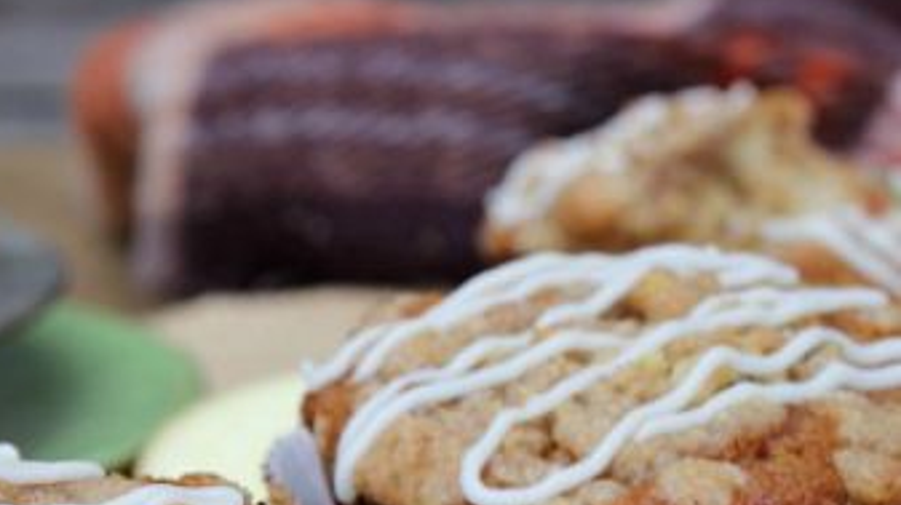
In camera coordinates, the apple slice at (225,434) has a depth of 45.3 cm.
